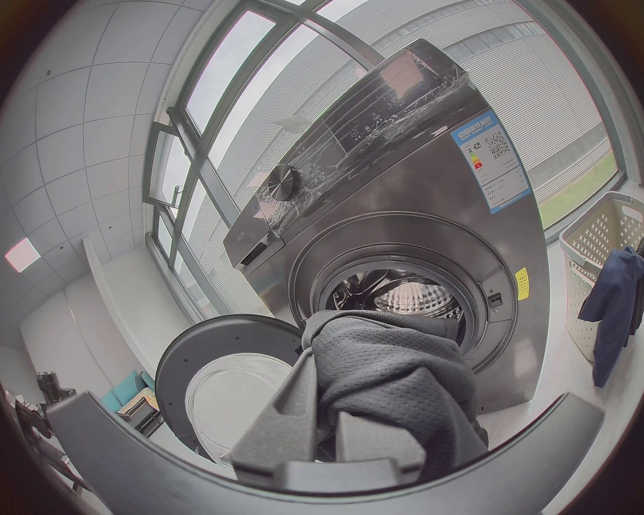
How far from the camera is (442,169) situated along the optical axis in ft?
0.55

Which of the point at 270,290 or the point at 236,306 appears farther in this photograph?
the point at 236,306

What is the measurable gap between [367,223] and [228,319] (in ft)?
1.12

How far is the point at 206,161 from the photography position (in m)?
1.36

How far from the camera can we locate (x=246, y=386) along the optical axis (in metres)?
0.28

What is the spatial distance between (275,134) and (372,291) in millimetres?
1152

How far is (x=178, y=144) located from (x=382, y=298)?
2532mm

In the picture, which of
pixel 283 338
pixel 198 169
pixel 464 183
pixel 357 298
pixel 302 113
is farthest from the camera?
pixel 198 169

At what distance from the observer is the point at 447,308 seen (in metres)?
0.50

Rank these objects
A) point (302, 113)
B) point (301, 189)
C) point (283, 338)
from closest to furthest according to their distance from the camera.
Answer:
1. point (301, 189)
2. point (283, 338)
3. point (302, 113)

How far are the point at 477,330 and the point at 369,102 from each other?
0.39 metres

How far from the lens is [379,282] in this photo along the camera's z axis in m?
0.61

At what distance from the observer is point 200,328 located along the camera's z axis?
1.015 ft

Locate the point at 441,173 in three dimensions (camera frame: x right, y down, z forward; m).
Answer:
(0.142, -0.099, 0.171)

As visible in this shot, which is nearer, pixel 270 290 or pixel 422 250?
pixel 422 250

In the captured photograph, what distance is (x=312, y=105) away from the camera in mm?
836

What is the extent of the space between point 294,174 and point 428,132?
190 mm

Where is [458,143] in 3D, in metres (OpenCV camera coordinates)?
(0.156, -0.130, 0.146)

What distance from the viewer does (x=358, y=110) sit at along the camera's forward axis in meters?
0.18

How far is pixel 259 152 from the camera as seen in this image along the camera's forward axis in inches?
44.38

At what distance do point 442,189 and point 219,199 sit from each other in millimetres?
1621

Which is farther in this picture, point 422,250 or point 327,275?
point 327,275

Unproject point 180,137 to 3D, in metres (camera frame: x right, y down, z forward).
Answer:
(-1.465, -1.241, 1.254)
